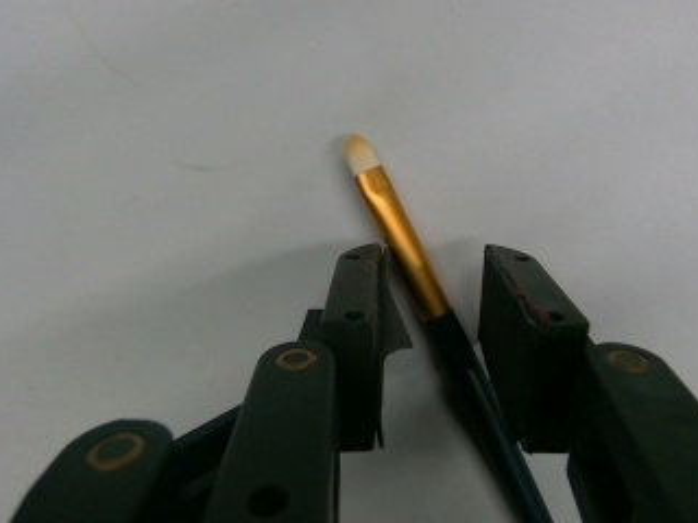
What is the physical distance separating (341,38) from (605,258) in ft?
0.263

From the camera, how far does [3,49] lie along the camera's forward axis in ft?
0.362

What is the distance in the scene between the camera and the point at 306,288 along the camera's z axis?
11.0 centimetres

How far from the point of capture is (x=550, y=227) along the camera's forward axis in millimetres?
108

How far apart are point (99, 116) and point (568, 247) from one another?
11.1cm

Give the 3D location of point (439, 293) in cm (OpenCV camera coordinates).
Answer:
(2.1, 0.7, 10.8)

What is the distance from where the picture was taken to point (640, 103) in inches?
4.19

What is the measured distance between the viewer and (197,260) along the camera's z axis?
0.363ft

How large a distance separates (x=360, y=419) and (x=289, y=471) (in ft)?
0.080

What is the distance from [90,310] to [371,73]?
8.4 cm

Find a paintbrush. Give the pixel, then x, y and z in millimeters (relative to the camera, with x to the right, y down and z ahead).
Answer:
[404,234], at (13, -6, 107)

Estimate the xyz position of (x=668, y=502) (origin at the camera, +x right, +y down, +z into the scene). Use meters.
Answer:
(0.031, 0.023, 0.043)

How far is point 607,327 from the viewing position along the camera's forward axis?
10.8cm

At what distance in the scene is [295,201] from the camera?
11.0 cm

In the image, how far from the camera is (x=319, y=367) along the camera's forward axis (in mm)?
66
